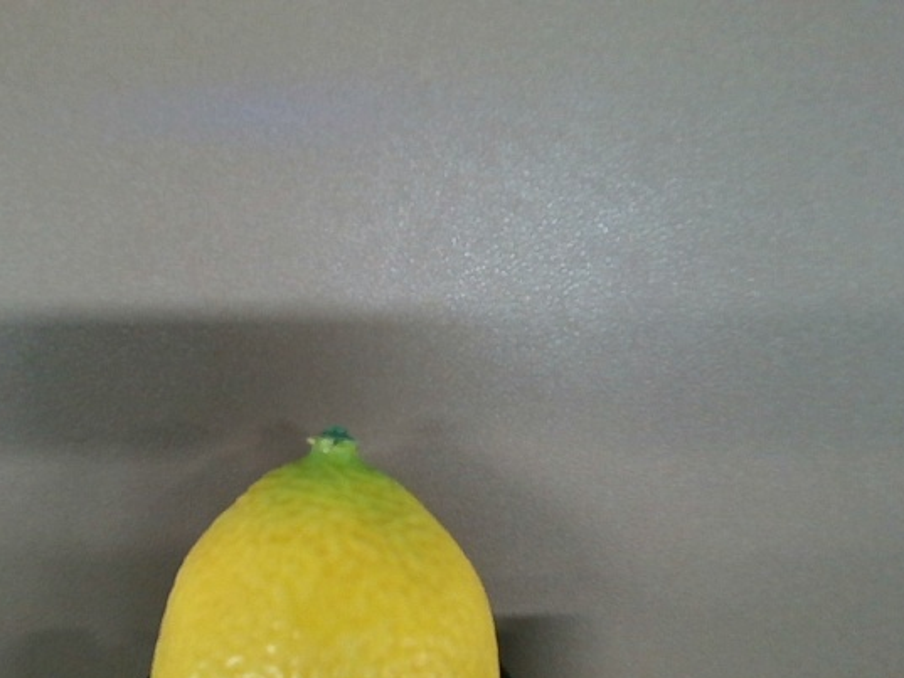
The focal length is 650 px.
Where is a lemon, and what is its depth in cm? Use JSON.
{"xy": [327, 672], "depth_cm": 9.3}
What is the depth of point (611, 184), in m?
0.137
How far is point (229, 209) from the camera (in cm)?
13.6
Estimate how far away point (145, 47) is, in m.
0.131
